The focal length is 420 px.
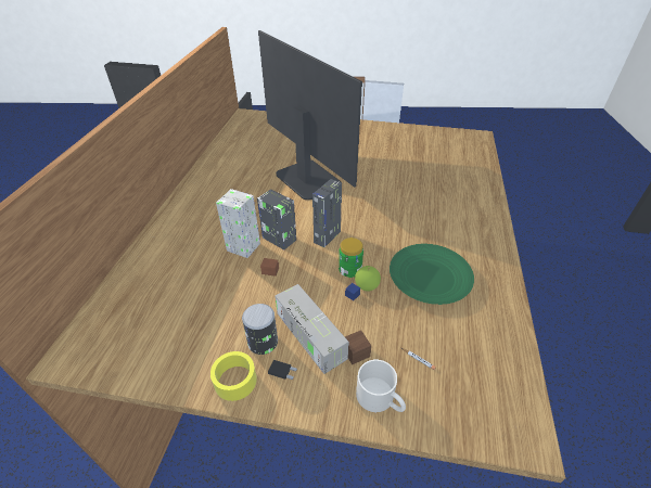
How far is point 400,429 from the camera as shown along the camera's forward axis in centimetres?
87.7

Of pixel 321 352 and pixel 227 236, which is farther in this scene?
pixel 227 236

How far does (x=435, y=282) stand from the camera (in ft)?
3.865

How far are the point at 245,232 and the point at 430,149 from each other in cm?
91.9

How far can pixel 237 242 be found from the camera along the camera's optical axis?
123.0 cm

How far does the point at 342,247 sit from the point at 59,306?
28.49 inches

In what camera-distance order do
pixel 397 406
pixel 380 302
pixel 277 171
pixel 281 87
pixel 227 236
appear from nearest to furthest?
pixel 397 406
pixel 380 302
pixel 227 236
pixel 281 87
pixel 277 171

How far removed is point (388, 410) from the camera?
35.78 inches

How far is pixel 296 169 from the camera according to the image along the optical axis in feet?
5.238

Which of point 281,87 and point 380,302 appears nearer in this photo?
point 380,302

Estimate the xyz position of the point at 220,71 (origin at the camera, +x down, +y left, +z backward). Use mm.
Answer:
(-727, 440, -1773)

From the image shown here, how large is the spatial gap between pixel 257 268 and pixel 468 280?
0.601 meters

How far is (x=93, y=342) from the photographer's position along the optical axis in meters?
1.043

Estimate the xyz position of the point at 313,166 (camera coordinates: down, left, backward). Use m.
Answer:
(-0.298, 0.048, -1.613)

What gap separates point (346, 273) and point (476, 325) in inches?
14.61

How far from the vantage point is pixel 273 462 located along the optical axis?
1.674 meters

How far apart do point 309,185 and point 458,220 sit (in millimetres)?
532

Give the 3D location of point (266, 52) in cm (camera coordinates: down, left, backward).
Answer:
(-65.0, 20.1, -143.0)

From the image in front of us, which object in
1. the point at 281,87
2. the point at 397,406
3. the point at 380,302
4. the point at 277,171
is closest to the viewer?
the point at 397,406

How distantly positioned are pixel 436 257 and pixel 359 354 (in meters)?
0.430

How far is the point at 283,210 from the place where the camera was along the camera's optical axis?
3.912ft

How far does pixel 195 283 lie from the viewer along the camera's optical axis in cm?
118.4
